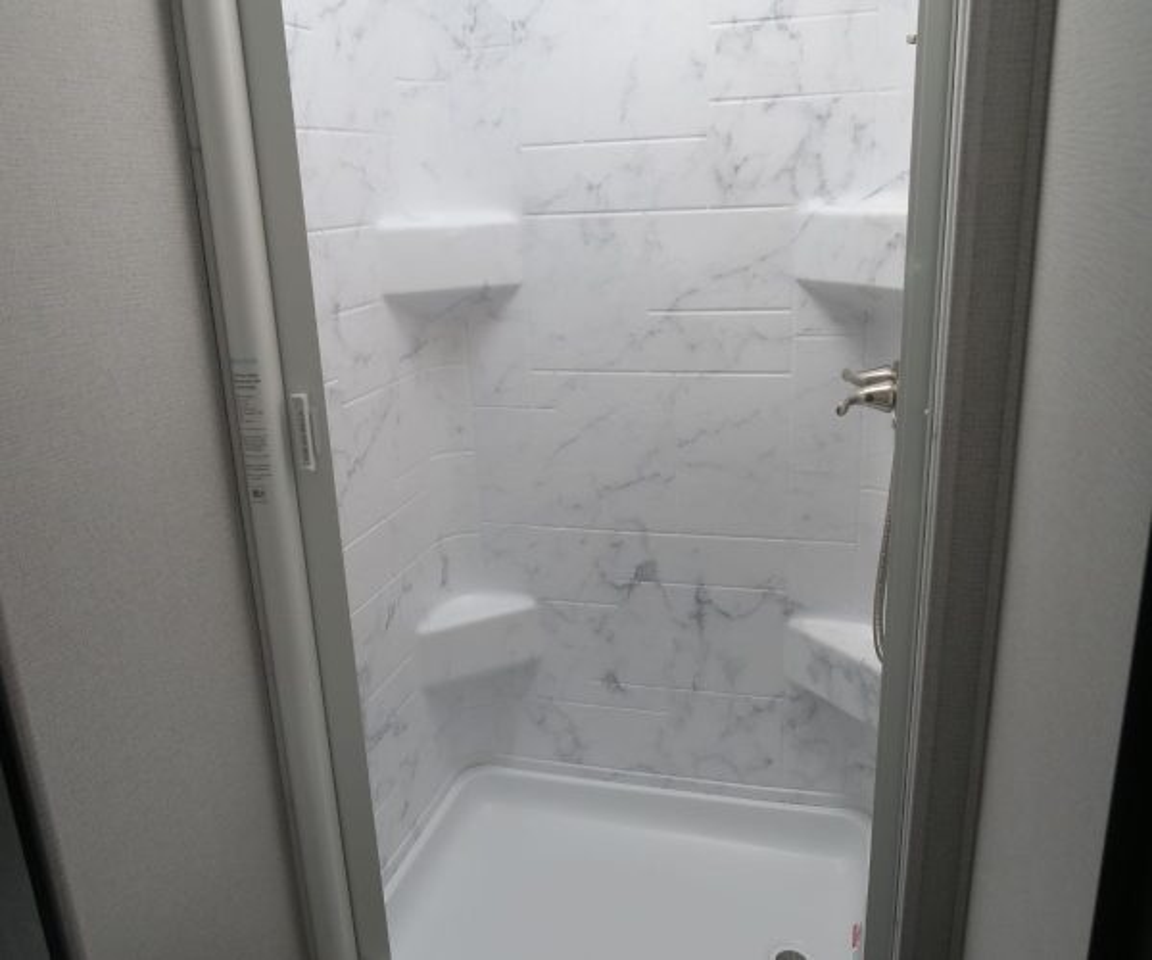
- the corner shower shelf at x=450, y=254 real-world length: 0.7 feet
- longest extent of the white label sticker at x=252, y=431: 0.5 feet
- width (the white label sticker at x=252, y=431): 0.1 feet
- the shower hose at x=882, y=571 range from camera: 6.7 feet
